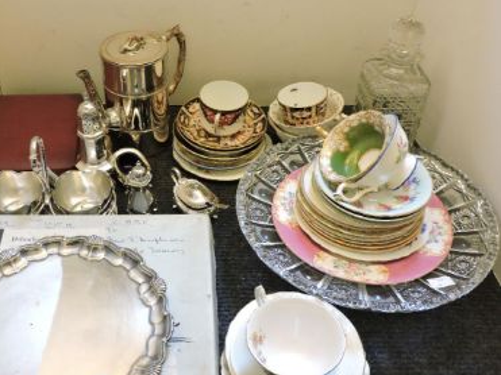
[request] does the pink floral saucer seen at (357, 267) exceed 3 meters in distance from the camera
[reply] nope
[request] I'd like the distance from the camera to the glass decanter seen at (397, 77).
[reply] 1.261 meters
[request] Find the depth of the silver plated tray with pierced rim seen at (54, 333).
[reply] 1.013 meters
[request] distance the pink floral saucer seen at (357, 267) and the silver plated tray with pierced rim seen at (54, 333)
[reply] 0.356 meters
[request] The spot at pixel (188, 163) further away than the spot at pixel (249, 374)?
[reply] yep
[request] depth from camera for the spot at pixel (340, 24)
[reply] 1.324 meters
[request] quick q: the spot at pixel (97, 209) under 0.6 meters from the cam?
[reply] nope
[request] Work out how far the spot at pixel (340, 24) is from the glass decanter seen at (397, 77).
[reply] 0.123 meters
